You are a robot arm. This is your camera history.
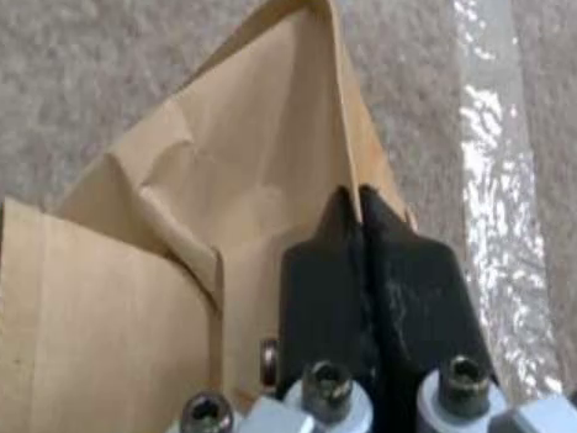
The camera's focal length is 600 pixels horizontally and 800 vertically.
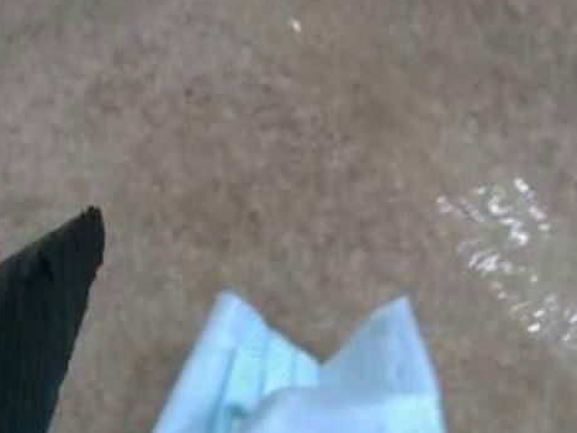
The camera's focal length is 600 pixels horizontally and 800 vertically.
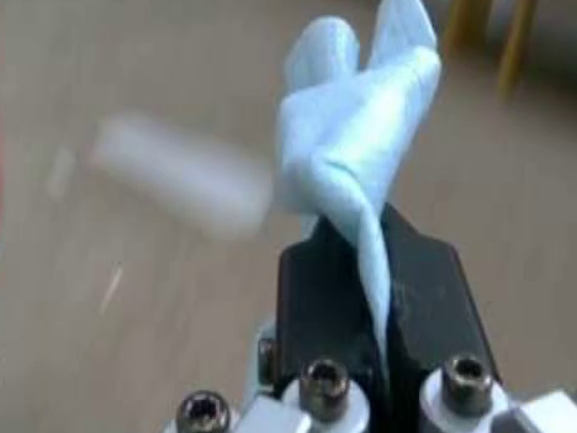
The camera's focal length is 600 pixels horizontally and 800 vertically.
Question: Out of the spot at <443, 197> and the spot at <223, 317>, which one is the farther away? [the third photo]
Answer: Of the pair the spot at <443, 197> and the spot at <223, 317>, the one farther out is the spot at <443, 197>.

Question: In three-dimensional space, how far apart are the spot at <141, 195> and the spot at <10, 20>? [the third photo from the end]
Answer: The 3D distance between the spot at <141, 195> and the spot at <10, 20> comes to 0.115m.

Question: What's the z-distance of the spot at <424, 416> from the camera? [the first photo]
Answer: The spot at <424, 416> lies at roughly 0.088m from the camera.

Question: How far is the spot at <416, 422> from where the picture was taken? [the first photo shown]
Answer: Seen from the camera, the spot at <416, 422> lies at a depth of 0.091m.

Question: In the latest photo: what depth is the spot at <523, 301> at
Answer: The spot at <523, 301> is at a depth of 0.580m.

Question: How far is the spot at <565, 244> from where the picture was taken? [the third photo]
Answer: The spot at <565, 244> has a depth from the camera of 0.676m.

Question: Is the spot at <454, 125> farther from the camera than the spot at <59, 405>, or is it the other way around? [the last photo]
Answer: Between the spot at <454, 125> and the spot at <59, 405>, the more distant from the lens is the spot at <454, 125>.

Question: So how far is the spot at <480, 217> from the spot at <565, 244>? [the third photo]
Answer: A string stretched from the spot at <480, 217> to the spot at <565, 244> would measure 0.096m.

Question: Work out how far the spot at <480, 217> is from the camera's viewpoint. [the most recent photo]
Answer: The z-distance from the camera to the spot at <480, 217> is 0.706m.

